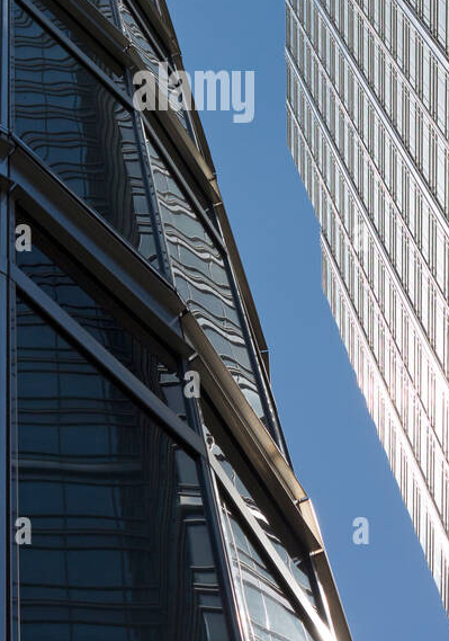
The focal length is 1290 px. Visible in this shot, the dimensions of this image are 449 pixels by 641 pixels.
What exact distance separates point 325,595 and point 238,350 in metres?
2.14

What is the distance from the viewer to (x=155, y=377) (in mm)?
6926

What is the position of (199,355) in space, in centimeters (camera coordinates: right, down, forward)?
(-14, 19, 743)

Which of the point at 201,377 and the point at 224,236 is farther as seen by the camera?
the point at 224,236

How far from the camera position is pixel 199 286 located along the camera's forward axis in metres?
9.24

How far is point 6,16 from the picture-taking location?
28.3 feet

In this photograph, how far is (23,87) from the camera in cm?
806

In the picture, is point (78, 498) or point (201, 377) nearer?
point (78, 498)

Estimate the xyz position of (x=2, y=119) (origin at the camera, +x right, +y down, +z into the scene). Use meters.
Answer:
(-1.30, -1.17, 7.44)

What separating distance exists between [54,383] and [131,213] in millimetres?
2556

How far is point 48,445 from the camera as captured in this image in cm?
563

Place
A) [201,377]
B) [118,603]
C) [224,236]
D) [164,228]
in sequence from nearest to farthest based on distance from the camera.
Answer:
[118,603]
[201,377]
[164,228]
[224,236]

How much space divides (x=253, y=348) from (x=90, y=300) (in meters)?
3.40

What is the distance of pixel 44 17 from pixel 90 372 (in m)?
3.90

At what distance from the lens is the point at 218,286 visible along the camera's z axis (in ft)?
32.9

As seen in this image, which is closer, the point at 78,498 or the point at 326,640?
the point at 78,498

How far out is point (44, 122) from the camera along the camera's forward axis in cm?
804

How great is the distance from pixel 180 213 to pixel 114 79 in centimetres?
121

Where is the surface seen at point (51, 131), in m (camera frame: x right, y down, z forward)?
(-1.10, -1.19, 8.04)

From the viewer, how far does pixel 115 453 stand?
238 inches

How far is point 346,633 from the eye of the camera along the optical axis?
7.95 m

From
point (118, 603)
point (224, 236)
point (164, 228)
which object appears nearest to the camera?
point (118, 603)

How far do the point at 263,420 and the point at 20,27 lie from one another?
3165 mm
